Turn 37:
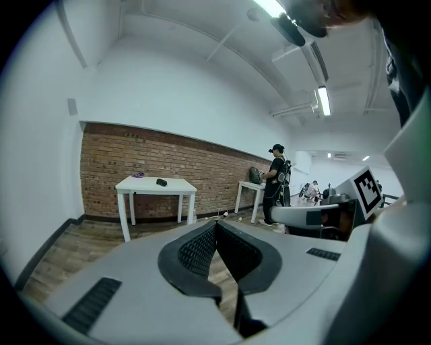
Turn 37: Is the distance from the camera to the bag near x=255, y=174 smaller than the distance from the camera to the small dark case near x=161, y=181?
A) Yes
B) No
B
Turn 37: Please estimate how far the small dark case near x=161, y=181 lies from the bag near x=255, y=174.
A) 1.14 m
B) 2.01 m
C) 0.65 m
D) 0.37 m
B
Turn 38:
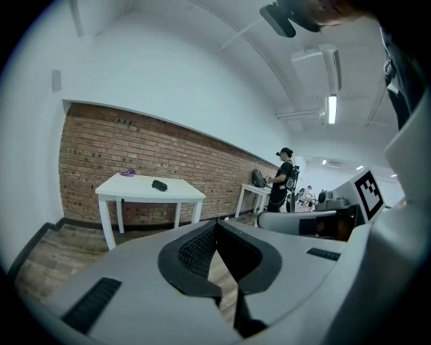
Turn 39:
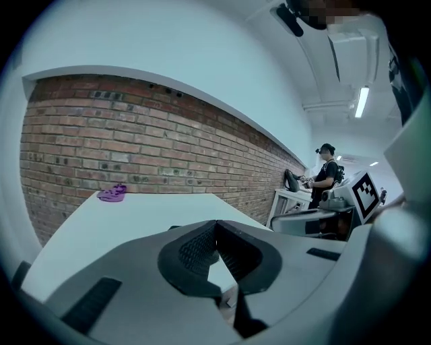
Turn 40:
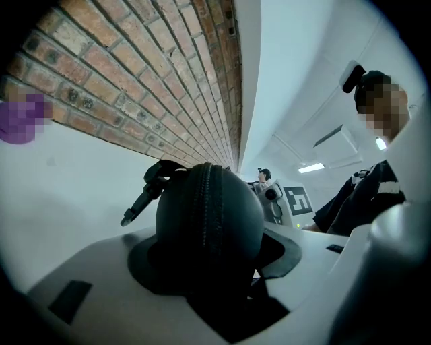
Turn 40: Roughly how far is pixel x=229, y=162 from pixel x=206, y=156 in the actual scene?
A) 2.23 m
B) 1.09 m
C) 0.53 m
B
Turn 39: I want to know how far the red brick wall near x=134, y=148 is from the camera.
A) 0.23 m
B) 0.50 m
B
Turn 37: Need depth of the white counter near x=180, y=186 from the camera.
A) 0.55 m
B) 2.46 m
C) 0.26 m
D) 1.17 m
D
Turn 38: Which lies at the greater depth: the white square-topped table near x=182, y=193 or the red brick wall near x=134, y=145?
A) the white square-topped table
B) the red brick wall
B
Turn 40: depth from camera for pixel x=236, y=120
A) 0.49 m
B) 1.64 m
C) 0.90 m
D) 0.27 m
C
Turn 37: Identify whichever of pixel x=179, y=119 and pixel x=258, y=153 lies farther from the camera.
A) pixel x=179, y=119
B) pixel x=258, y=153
B
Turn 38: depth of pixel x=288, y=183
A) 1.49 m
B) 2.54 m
A
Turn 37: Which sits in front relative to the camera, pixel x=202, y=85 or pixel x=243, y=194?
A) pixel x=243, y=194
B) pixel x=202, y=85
B
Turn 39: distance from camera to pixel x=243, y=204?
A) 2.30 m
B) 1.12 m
B
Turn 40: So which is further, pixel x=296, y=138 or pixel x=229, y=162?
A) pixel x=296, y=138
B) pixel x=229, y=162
A
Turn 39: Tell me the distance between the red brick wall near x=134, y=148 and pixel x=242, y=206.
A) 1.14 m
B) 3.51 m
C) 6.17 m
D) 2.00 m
A
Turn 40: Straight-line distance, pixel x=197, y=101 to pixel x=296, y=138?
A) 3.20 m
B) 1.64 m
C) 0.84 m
A
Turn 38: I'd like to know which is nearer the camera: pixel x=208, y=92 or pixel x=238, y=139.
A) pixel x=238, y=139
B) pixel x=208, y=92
B
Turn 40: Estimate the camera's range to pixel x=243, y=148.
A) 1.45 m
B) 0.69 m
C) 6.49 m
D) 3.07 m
A
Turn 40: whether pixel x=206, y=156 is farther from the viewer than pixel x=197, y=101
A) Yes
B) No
A
